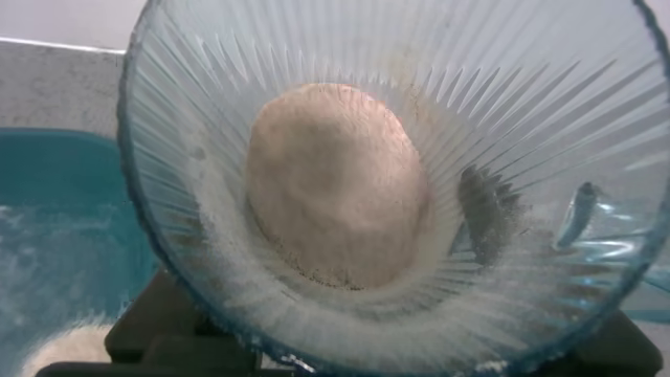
### Does the camera see the basin @ (58, 179) from a shorter distance than the point at (36, 34)? Answer yes or no.
yes

### What's the depth to the point at (142, 247)? Tell me briefly.
10.6 inches from the camera.

### The point at (74, 339) — depth? Tell me briefly.
Looks like 9.2 inches.

